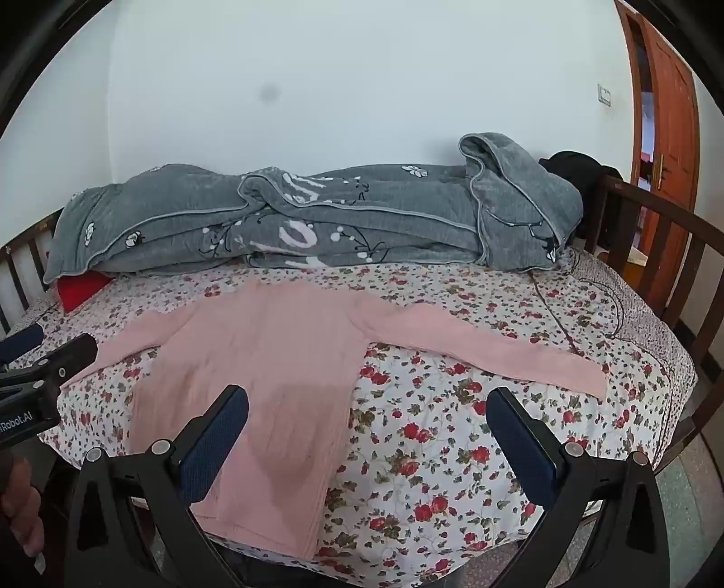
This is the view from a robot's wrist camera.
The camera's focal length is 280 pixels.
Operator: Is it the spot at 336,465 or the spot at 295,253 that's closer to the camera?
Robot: the spot at 336,465
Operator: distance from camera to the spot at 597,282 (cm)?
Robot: 54.8 centimeters
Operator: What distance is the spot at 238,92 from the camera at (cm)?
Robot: 68.3 centimeters
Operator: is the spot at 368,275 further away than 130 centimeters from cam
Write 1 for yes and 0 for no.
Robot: 0
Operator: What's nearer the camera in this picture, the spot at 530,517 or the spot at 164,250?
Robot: the spot at 530,517
